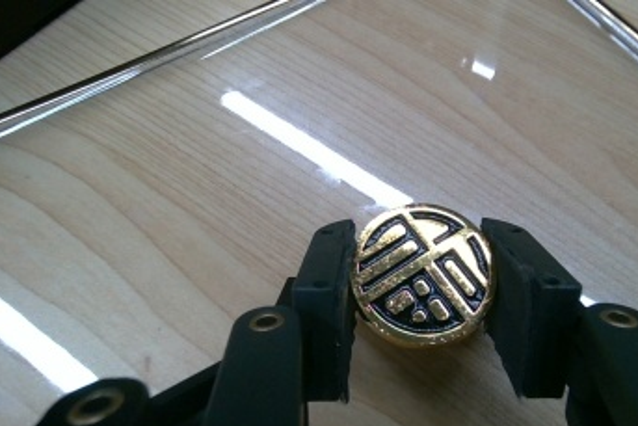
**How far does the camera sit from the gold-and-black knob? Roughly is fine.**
about 9 centimetres

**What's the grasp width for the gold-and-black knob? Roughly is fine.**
about 3 centimetres

